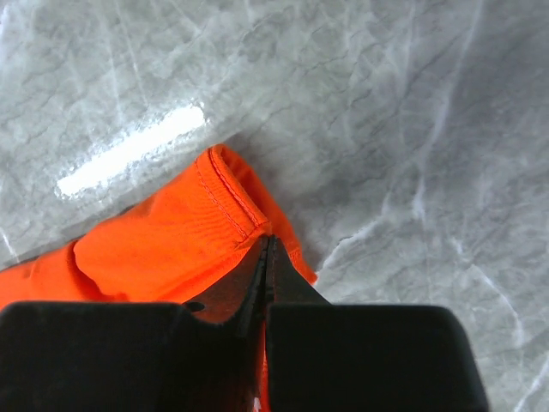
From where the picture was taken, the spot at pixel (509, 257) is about 173 mm away.
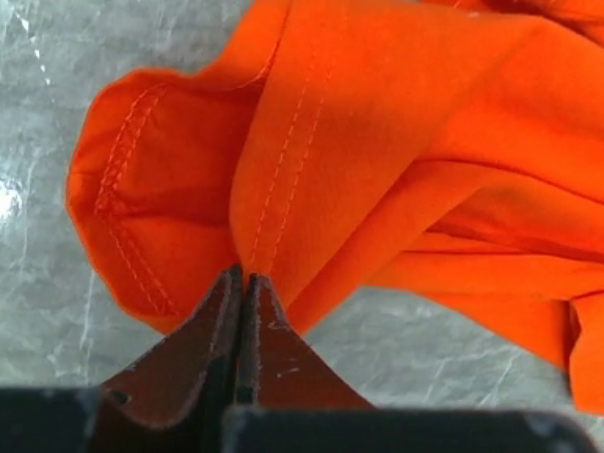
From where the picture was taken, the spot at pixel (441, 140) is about 211 mm away.
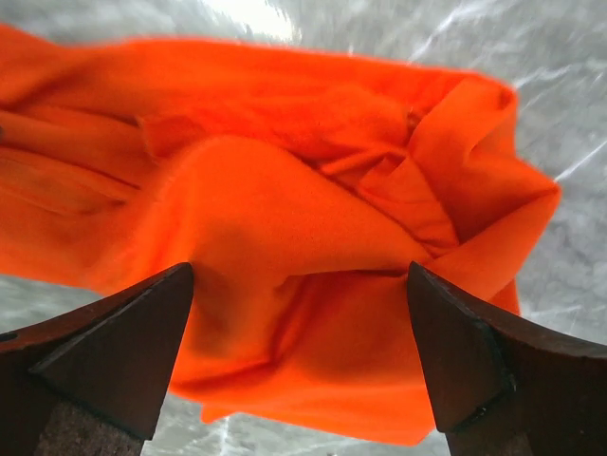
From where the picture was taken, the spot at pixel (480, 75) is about 188 mm away.
